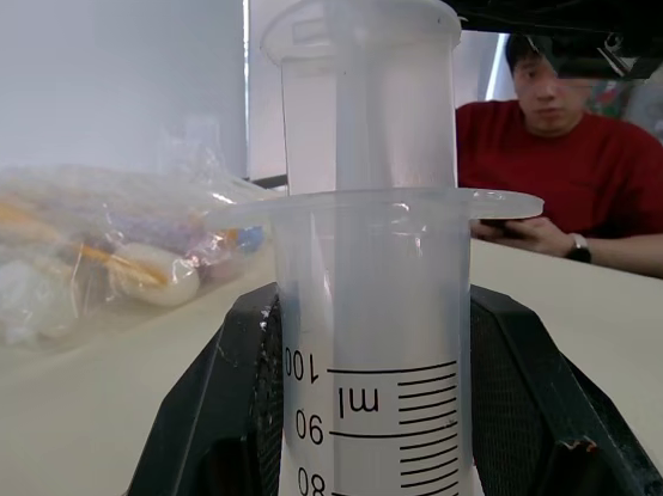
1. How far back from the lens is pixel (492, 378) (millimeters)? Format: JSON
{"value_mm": 76}
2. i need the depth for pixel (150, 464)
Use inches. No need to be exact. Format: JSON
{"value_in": 2}
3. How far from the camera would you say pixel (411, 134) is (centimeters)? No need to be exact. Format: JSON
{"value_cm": 9}
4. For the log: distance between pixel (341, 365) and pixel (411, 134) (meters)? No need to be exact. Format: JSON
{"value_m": 0.04}
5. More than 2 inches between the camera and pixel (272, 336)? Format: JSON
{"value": true}
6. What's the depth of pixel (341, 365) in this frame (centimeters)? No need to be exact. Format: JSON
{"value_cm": 8}
